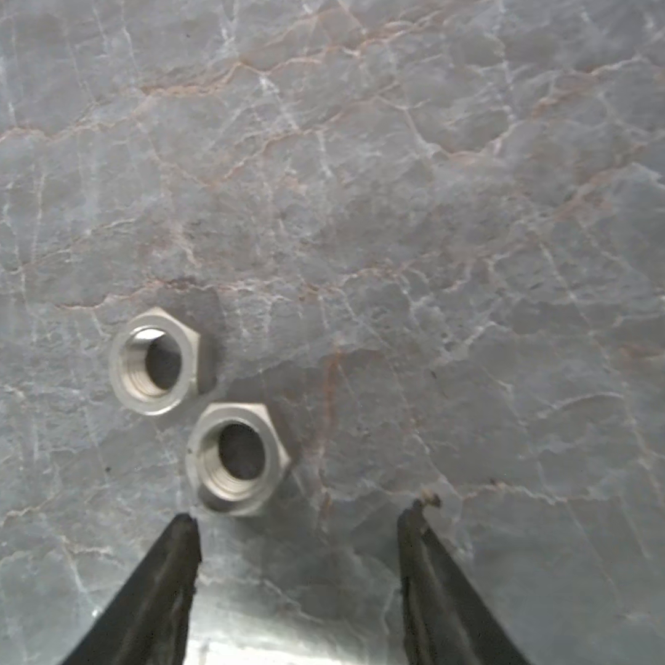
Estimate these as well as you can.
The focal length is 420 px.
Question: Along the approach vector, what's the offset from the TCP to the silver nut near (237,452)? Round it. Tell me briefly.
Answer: Approximately 0.02 m.

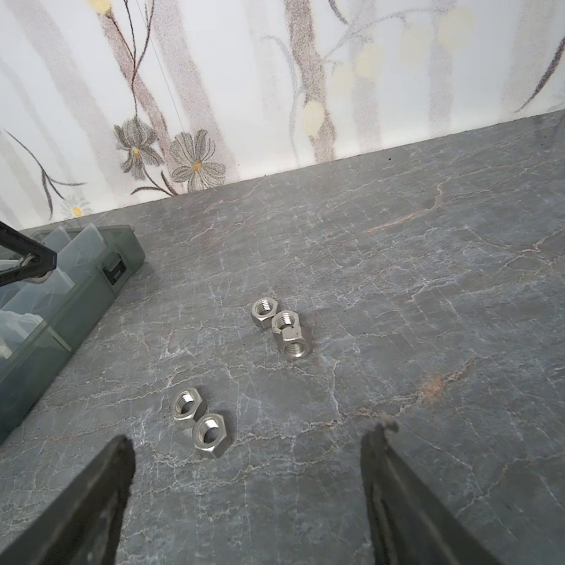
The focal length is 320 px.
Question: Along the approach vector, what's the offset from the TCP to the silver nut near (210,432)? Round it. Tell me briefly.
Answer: Approximately 0.10 m.

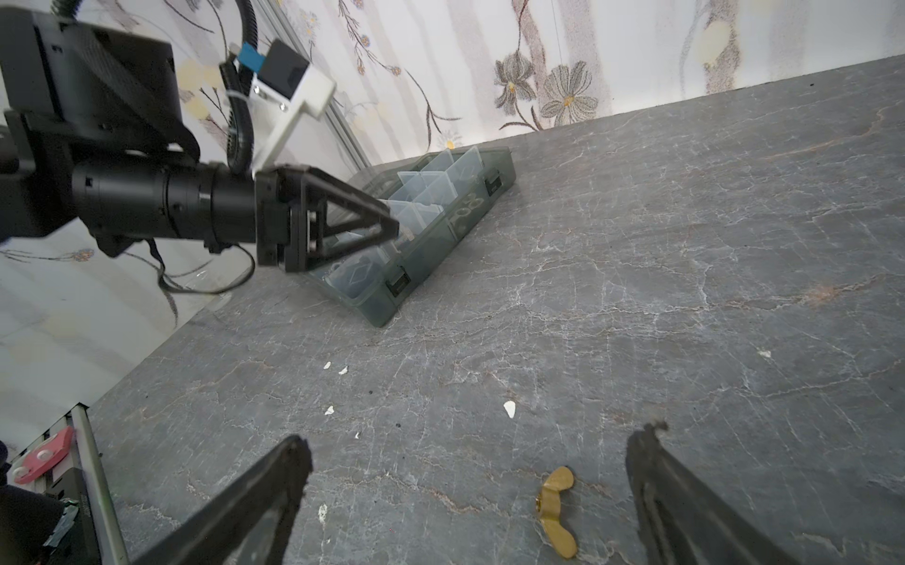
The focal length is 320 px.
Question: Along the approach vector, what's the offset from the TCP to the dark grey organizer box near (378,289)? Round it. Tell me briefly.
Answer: Approximately 0.24 m.

